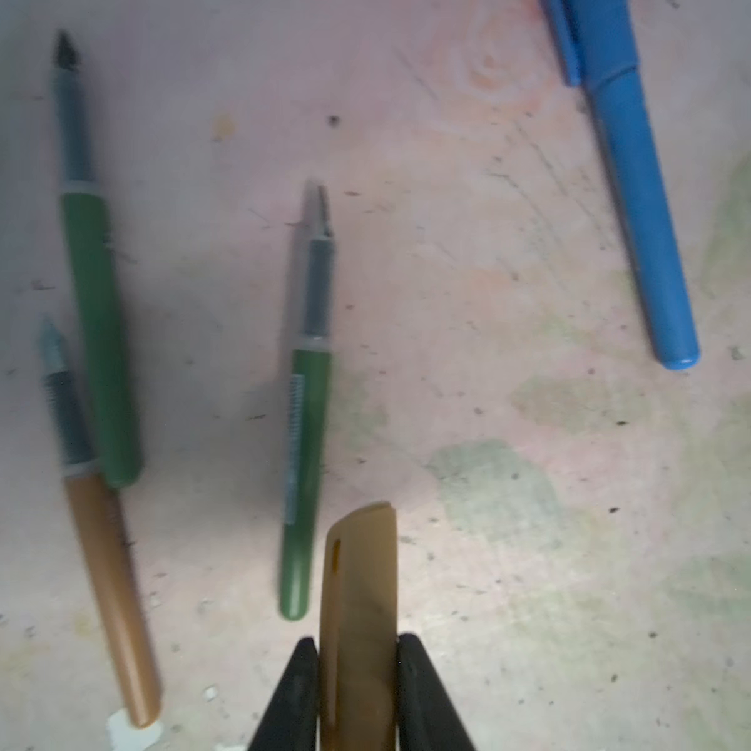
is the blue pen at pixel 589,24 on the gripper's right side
Yes
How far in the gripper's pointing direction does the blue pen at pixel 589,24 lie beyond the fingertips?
Around 84 millimetres forward.
